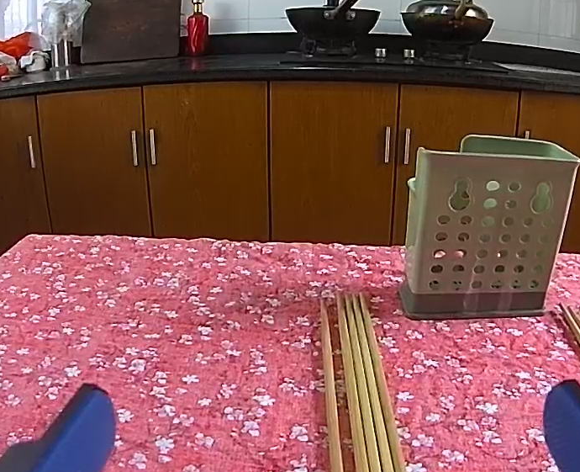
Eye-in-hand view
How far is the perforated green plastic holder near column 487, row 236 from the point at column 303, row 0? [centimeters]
176
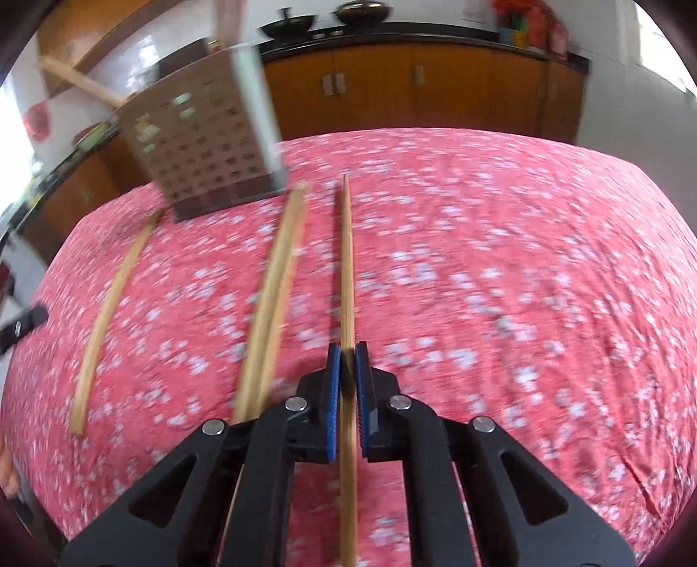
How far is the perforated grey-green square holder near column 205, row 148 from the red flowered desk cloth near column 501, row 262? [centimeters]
25
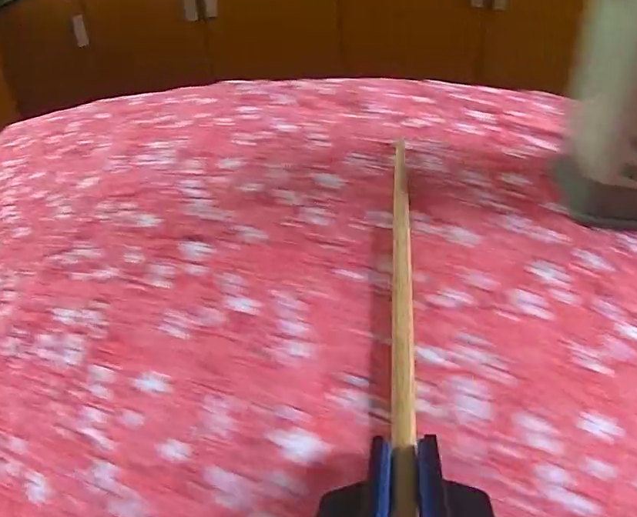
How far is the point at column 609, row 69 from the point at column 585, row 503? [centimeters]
16
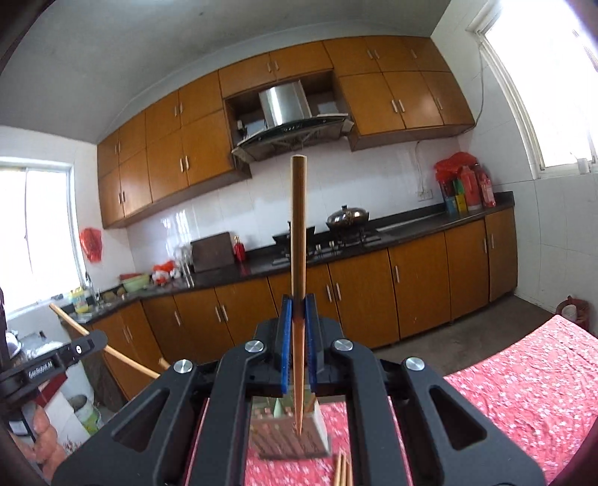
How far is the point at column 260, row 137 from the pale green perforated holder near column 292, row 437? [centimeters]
158
